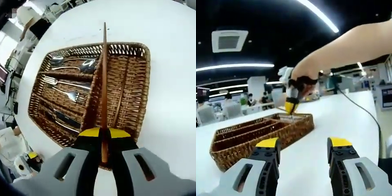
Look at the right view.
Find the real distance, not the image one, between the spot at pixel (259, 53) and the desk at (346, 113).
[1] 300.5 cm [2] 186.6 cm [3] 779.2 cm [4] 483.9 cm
[1] 300.5 cm
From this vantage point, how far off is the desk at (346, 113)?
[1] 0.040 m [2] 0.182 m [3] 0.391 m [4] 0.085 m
[3] 0.391 m
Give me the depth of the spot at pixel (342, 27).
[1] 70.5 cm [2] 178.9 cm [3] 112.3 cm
[2] 178.9 cm
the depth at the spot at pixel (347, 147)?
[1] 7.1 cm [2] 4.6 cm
[1] 7.1 cm
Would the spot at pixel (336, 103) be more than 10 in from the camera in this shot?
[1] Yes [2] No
[1] Yes
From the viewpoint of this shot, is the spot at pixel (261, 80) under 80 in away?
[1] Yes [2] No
[2] No
